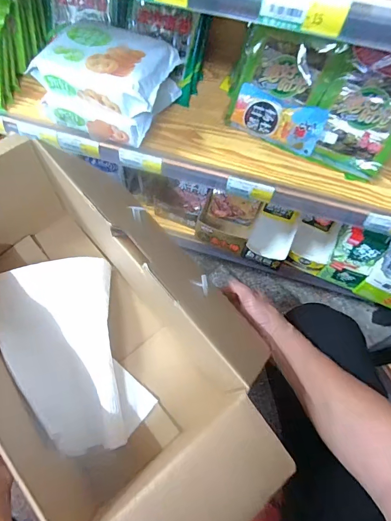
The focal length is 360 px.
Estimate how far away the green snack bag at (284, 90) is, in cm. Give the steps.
Endpoints: (296, 33), (271, 144)
Physical size ≈ 18.6 cm
Size in pixels = √((296 − 271)² + (144 − 33)²) = 114 px
Distance from the camera = focal length × physical size ÷ size in pixels = 360 × 18.6 ÷ 114 = 58.7 cm
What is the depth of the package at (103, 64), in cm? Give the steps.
Endpoints: (34, 57), (156, 96)
Physical size ≈ 20.0 cm
Size in pixels = √((156 − 34)² + (96 − 57)²) = 128 px
Distance from the camera = focal length × physical size ÷ size in pixels = 360 × 20.0 ÷ 128 = 56.2 cm
